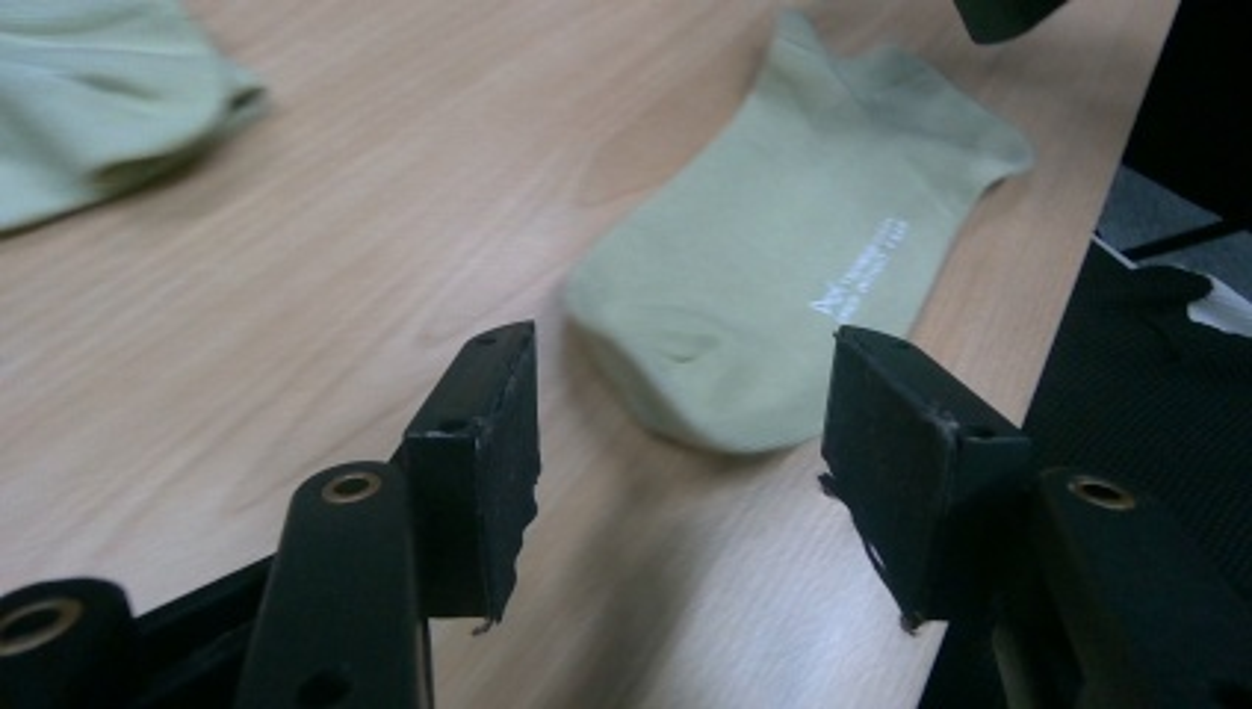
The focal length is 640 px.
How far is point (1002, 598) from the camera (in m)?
0.07
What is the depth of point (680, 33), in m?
0.23
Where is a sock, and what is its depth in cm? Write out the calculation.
Position in the image: (789, 240)
Edges: (693, 166), (897, 332)
Span in pixels = sqrt((897 - 693)**2 + (332 - 166)**2) = 263 px
Physical span ~ 7.5 cm
Distance = focal length * physical span / span in pixels = 640 * 7.5 / 263 = 18.3 cm
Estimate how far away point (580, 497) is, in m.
0.13
